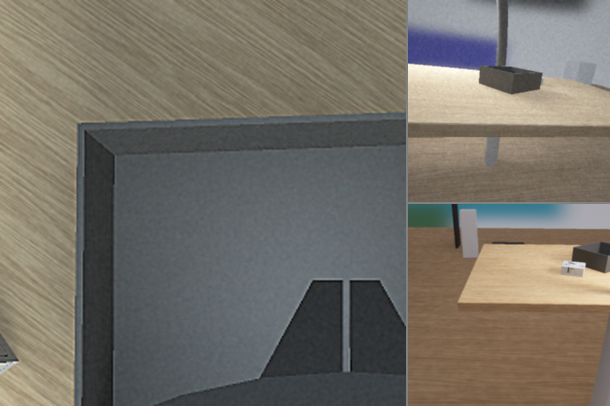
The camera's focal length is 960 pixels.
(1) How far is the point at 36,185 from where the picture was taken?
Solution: 53.4 centimetres.
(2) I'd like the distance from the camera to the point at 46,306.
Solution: 52.5 centimetres.
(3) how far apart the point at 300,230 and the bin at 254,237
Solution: 2.5 centimetres.
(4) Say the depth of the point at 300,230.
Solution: 51.1 centimetres.
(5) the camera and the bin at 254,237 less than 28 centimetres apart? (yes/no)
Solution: No.
